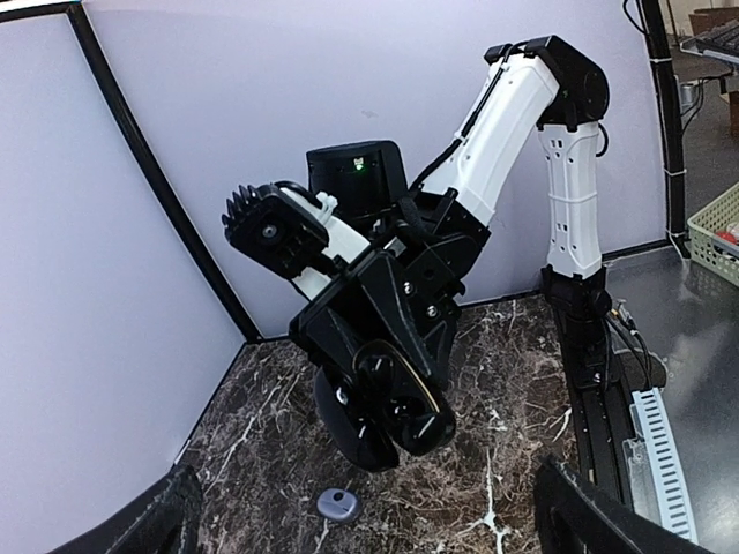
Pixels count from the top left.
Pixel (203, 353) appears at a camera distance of 86.6 centimeters.
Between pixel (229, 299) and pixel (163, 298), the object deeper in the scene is pixel (229, 299).
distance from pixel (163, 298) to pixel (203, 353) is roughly 16.5 centimeters
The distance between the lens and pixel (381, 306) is 19.3 centimeters.
